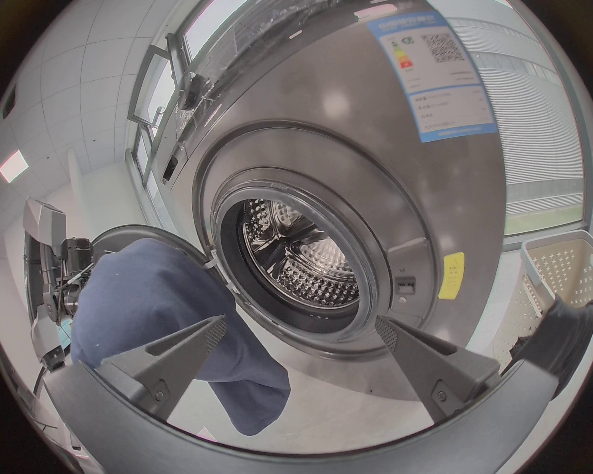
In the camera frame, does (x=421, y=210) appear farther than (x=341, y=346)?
No

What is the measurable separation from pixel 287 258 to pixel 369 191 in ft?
1.745

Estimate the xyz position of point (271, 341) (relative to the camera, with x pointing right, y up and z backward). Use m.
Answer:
(-0.078, -0.325, -0.438)

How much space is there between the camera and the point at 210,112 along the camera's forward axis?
0.531 ft

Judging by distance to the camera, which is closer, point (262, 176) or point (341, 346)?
point (262, 176)

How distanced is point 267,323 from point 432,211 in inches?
16.86

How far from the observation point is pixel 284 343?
38.7 cm

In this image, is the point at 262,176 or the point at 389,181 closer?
the point at 389,181

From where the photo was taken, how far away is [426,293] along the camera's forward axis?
0.135 meters

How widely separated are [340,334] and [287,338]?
0.594ft

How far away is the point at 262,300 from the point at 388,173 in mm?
370

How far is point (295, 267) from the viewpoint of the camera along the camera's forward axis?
2.025 feet

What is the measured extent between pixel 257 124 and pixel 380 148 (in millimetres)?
125

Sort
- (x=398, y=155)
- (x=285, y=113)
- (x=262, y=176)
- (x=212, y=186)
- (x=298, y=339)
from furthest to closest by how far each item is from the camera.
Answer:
(x=298, y=339) > (x=212, y=186) > (x=262, y=176) > (x=285, y=113) > (x=398, y=155)

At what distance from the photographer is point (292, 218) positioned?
1.881 feet

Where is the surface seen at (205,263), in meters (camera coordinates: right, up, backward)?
(-0.219, -0.065, -0.349)

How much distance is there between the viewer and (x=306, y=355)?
359mm

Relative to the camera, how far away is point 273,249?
1.872 ft

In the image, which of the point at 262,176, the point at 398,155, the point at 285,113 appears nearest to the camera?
the point at 398,155

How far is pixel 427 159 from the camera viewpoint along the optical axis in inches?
3.55

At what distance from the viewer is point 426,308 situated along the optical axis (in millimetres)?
140

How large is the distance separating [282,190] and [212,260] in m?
0.287

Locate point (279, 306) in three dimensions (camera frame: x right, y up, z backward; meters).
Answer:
(-0.043, -0.176, -0.383)
